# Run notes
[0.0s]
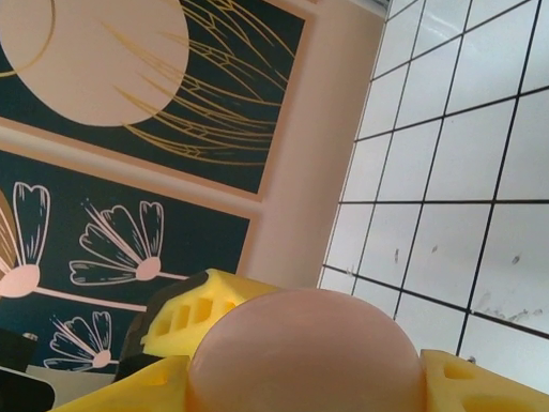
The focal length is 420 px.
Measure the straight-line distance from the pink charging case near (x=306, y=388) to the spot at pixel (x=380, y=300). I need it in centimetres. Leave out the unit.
43.7
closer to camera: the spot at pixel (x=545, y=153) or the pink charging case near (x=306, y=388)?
pink charging case near (x=306, y=388)
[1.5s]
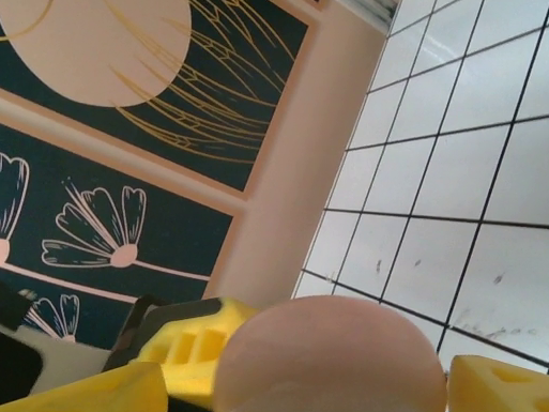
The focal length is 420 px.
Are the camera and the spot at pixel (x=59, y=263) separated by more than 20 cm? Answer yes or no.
yes
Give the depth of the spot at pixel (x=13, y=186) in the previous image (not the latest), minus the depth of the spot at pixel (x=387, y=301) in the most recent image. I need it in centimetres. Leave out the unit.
14.7
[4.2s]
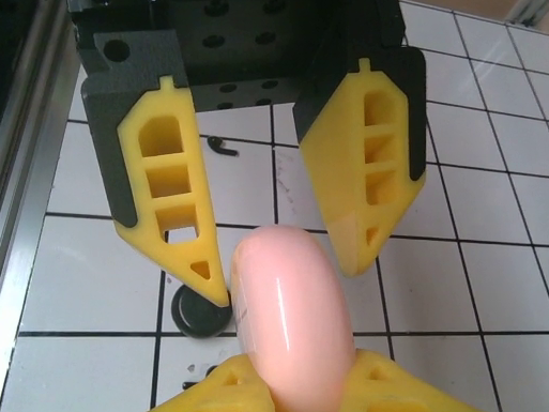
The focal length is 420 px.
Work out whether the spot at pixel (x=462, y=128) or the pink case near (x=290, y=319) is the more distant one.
spot at pixel (x=462, y=128)
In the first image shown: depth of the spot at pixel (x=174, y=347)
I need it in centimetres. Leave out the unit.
14.3
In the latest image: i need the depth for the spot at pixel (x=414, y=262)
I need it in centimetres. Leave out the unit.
41.8
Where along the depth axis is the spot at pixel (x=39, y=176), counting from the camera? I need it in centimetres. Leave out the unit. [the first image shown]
60.5
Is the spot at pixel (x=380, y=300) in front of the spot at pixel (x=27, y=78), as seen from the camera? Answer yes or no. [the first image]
yes
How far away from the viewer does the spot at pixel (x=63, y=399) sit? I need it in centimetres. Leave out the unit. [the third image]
29.6
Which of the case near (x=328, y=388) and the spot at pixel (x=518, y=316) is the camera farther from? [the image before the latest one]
spot at pixel (x=518, y=316)
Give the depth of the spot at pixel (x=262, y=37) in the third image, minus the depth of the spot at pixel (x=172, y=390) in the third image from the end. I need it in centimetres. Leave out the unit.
6.1
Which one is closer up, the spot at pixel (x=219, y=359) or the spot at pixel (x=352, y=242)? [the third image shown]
spot at pixel (x=352, y=242)
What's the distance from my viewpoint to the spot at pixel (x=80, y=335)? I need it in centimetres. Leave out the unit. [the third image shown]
31.9
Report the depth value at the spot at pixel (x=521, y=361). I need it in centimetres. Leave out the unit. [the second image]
29.4
